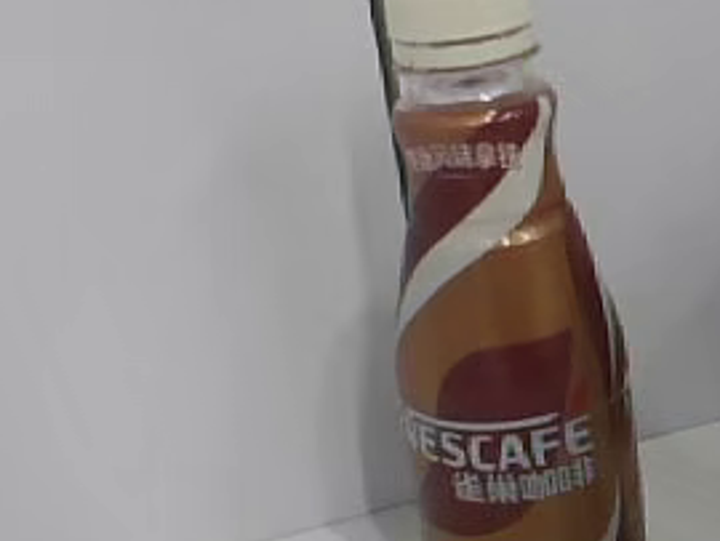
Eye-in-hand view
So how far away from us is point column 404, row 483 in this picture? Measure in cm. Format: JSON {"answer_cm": 39.1}
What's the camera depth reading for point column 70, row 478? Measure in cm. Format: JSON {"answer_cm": 36.7}
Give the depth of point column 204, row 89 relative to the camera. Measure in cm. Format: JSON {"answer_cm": 34.6}
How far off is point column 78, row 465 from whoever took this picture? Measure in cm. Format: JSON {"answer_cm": 36.7}
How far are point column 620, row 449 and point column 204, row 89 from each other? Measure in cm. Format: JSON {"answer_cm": 14.1}
